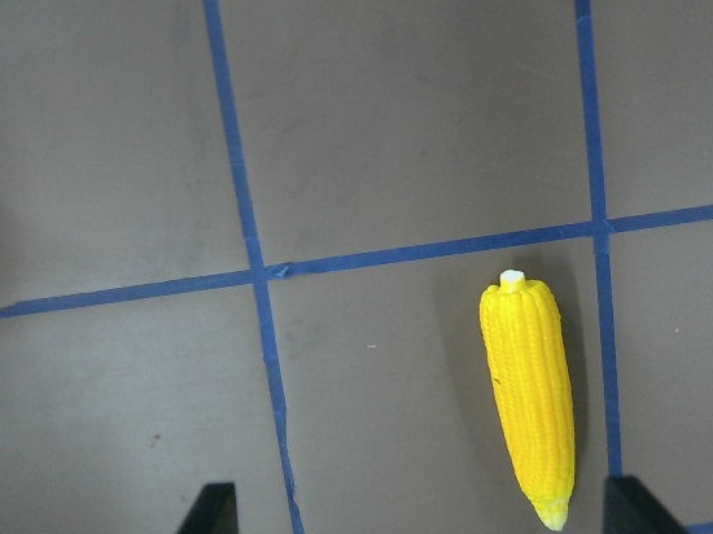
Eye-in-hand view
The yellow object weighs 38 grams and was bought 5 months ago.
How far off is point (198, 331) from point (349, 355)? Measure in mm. My estimate is 107 mm.
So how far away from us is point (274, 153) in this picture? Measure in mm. Estimated at 403 mm.
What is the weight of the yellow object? 38 grams
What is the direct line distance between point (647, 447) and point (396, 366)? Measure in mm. Best guess: 193 mm.
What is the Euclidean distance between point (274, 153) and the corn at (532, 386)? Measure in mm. Approximately 226 mm.
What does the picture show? It shows a yellow ear of corn, likely a toy, on a grey surface marked with blue tape lines.
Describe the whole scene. A yellow toy ear of corn lies on a flat grey surface. Strips of blue tape cross the surface and divide it into a grid. Dark gripper tips poke in at the bottom edge of the view.
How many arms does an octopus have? Eight arms
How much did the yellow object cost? The photo doesn't show its price, so I can't tell.
